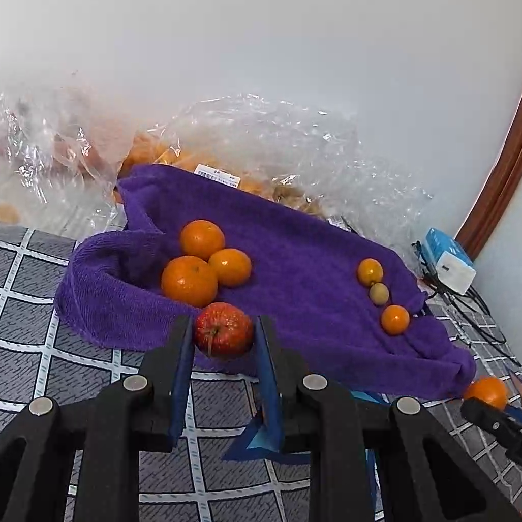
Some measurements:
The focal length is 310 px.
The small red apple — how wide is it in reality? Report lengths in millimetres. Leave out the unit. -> 21
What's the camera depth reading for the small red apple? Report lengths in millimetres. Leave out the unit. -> 106
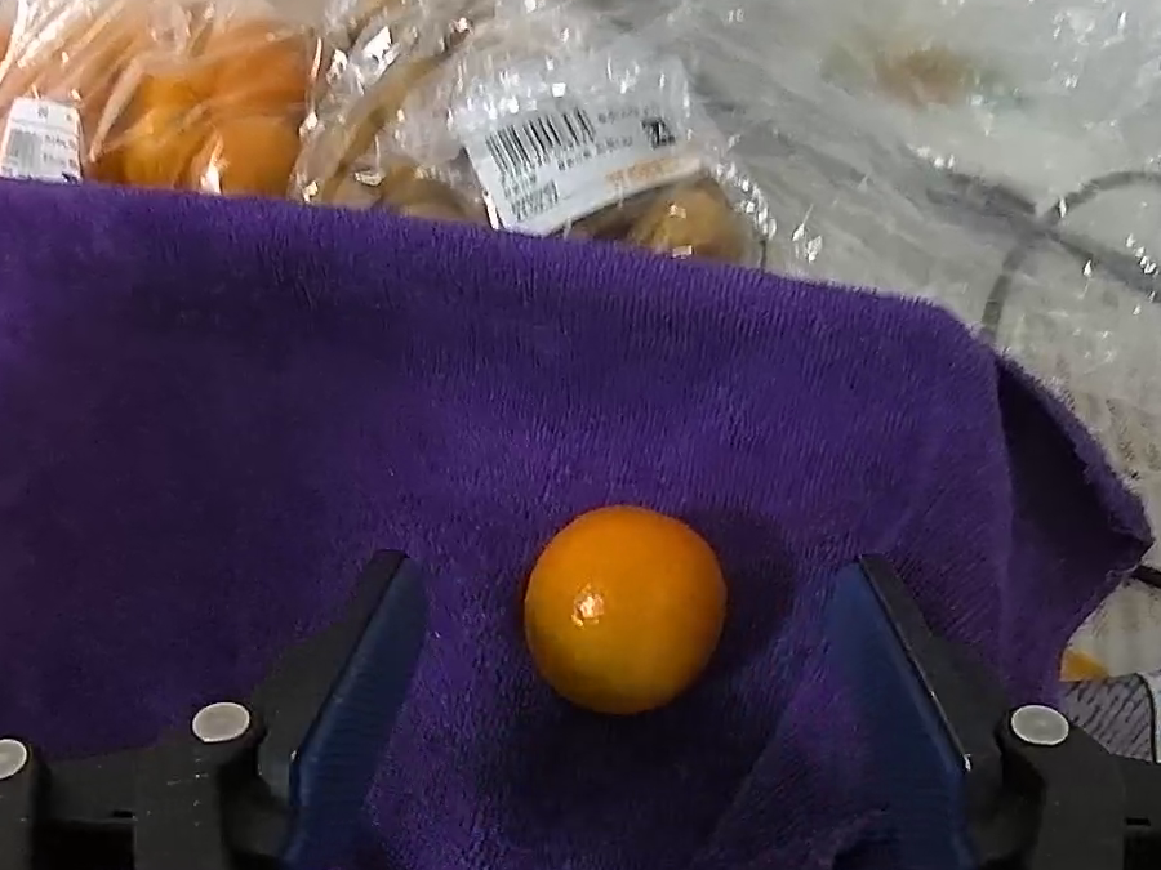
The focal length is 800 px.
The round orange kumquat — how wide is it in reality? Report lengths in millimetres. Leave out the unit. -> 32
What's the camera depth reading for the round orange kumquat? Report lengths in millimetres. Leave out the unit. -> 116
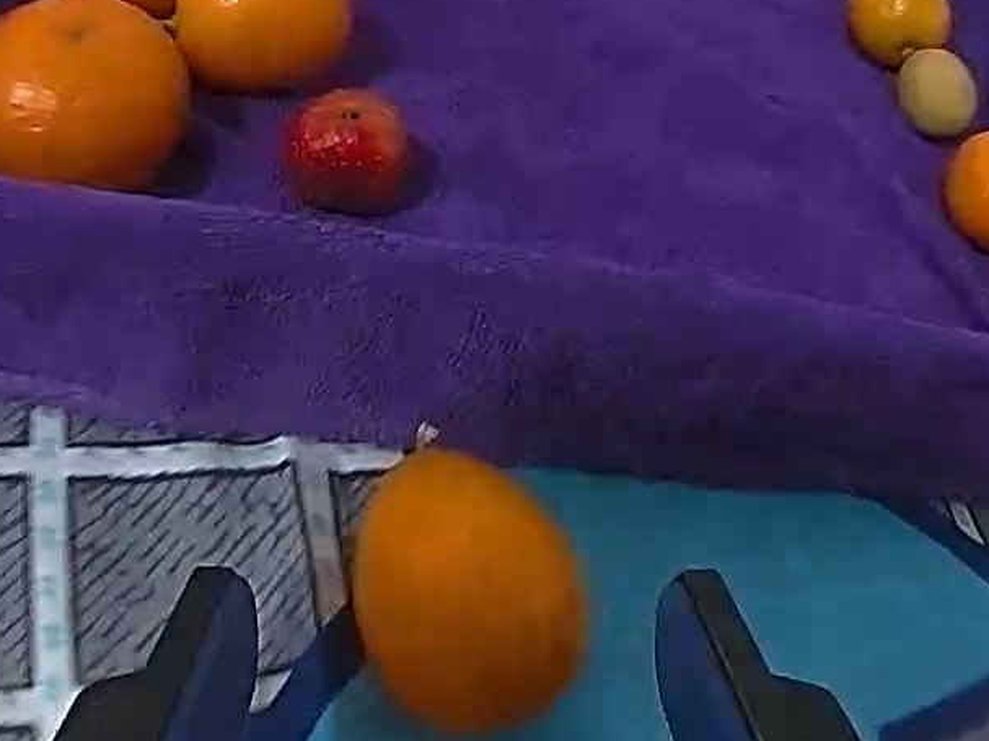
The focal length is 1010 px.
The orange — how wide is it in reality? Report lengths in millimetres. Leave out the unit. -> 36
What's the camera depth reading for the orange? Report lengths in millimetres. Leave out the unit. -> 124
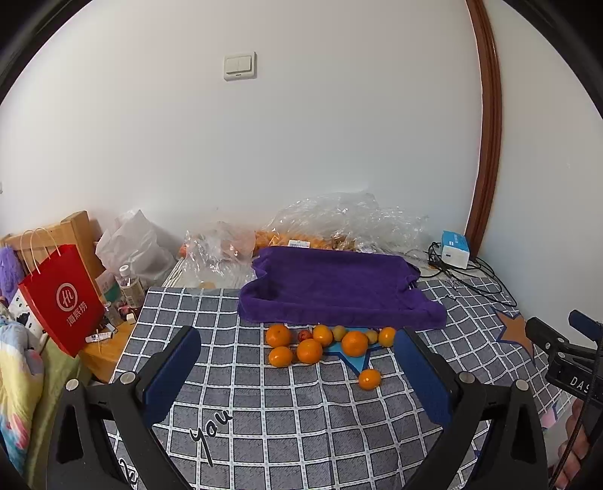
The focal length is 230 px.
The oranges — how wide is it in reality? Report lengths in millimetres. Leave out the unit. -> 39
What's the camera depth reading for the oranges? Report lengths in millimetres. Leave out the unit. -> 321
